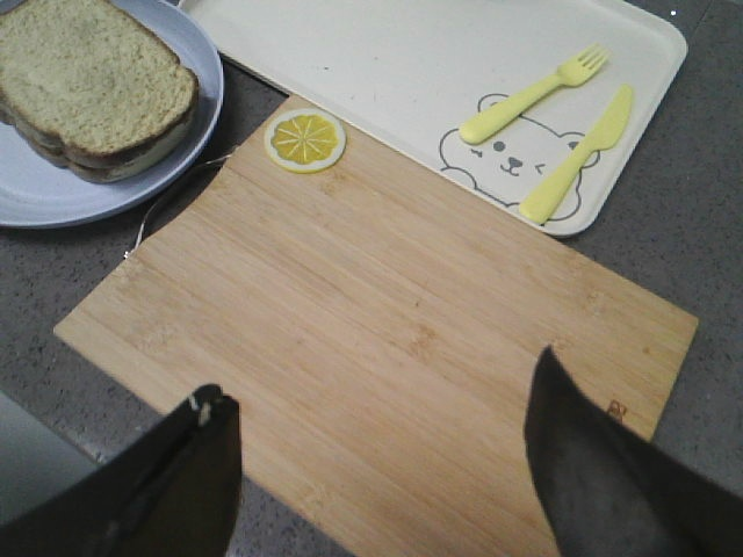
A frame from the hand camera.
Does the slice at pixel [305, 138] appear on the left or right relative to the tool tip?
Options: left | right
left
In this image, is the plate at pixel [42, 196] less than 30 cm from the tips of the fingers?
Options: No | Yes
No
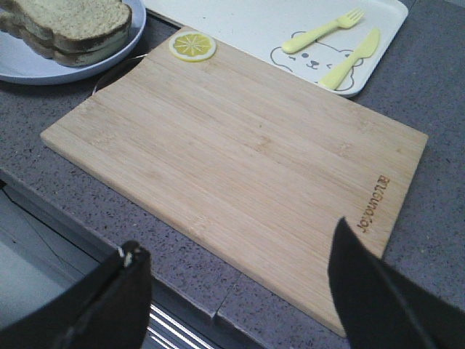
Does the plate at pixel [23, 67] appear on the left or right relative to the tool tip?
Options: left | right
left
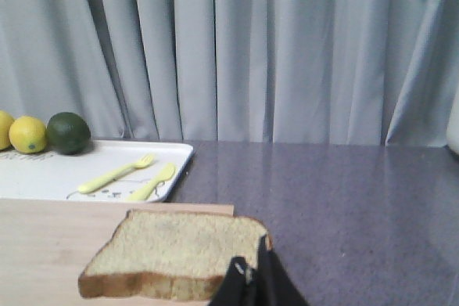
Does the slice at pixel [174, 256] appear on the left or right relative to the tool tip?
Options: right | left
left
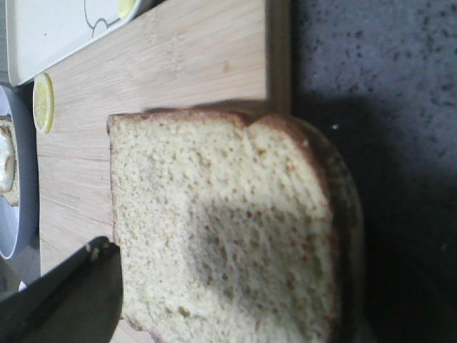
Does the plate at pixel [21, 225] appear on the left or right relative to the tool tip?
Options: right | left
left
